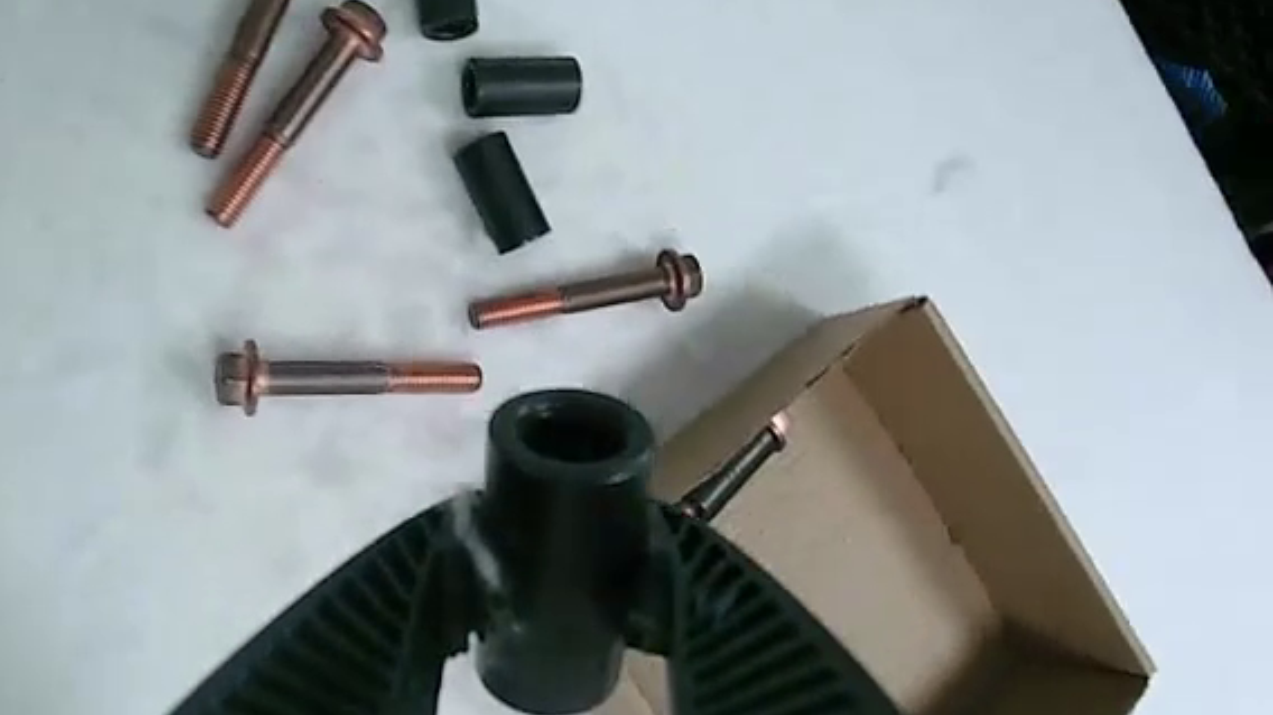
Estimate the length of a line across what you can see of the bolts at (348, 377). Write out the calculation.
Actual span ~ 7.3 cm
Opposite edges: (216, 377), (480, 377)
Apparent span = 480 - 216 = 264 px
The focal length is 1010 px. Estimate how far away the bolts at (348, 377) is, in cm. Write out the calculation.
Depth = focal length * actual span / apparent span = 1010 * 7.3 / 264 = 27.9 cm
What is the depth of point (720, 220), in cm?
34.3
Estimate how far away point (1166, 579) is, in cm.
42.3
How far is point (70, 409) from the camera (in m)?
0.266
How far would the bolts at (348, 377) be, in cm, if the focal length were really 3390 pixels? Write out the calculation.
Depth = focal length * actual span / apparent span = 3390 * 7.3 / 264 = 93.7 cm
